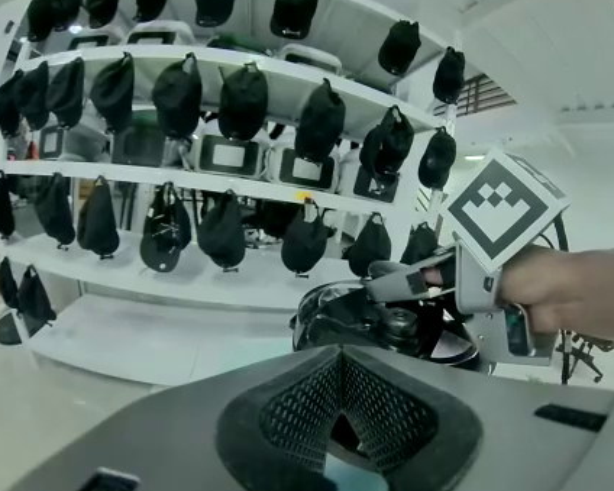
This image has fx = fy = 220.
pixel <372, 231> depth from viewpoint	30.2in
depth of pixel <455, 274>	6.0in
farther item, pixel <232, 63> vs pixel <419, 144>	Pixel <419, 144>
Euclidean pixel <232, 63>–pixel <184, 99>	8.3in
pixel <184, 99> camera range	20.4in
pixel <459, 210> range from camera	5.3in
Euclidean distance pixel <455, 274> to pixel <235, 342>	48.6in
